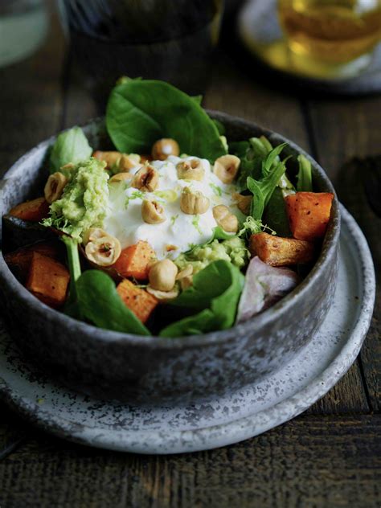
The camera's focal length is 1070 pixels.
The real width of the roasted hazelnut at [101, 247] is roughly 15 millimetres.
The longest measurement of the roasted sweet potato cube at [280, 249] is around 30 millimetres.
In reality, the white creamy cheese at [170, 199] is 63 millimetres wide.
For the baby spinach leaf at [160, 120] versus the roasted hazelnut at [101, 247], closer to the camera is the roasted hazelnut.
